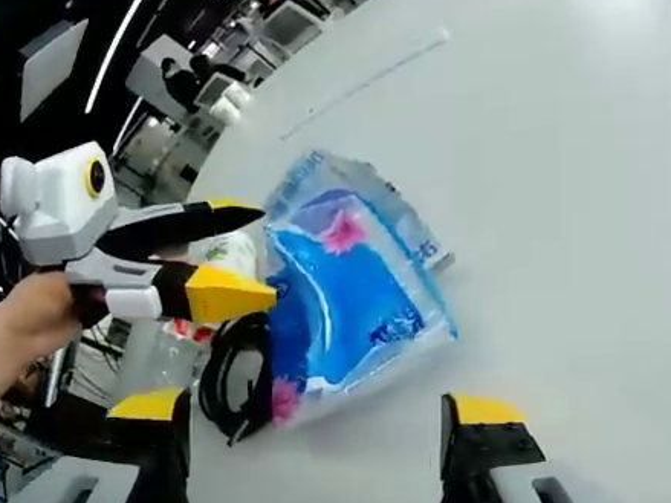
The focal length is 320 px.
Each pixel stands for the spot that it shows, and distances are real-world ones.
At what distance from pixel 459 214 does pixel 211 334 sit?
0.814 ft

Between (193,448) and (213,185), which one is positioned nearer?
(193,448)

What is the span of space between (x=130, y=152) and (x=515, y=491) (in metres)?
5.478

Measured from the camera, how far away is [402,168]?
24.8 centimetres

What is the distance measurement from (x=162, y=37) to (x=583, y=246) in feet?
19.288

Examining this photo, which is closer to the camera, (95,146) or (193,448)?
(95,146)

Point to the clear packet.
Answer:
(326, 190)

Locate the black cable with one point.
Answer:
(233, 381)

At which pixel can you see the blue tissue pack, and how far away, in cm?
[350,295], 17.1 cm

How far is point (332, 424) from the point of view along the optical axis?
171mm

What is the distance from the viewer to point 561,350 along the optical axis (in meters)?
0.111

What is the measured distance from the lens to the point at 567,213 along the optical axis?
0.137 m

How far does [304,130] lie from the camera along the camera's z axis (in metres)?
0.439

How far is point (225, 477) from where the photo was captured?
198 millimetres

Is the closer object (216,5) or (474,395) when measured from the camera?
(474,395)

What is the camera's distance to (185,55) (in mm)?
3921

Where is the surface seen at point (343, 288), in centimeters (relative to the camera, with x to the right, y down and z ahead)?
(0.4, 2.0, 17.6)

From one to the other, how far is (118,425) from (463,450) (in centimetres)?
9.9

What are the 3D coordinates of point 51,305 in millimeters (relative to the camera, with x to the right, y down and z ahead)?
(-187, 35, 150)

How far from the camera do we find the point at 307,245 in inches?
8.20
